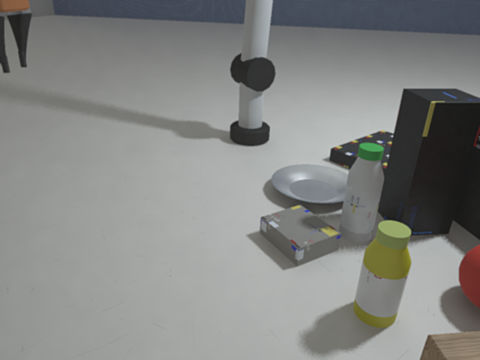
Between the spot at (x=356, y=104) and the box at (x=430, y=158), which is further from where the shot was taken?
spot at (x=356, y=104)
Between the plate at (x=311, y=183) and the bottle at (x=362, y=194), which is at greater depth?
plate
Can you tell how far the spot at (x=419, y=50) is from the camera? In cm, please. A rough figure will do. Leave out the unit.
232
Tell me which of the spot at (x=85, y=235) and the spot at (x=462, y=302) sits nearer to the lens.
spot at (x=462, y=302)
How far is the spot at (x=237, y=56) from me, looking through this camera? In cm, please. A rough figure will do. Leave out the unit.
82
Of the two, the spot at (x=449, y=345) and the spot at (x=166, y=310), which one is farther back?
spot at (x=166, y=310)
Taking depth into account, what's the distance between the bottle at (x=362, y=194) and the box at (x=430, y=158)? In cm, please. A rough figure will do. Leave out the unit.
10
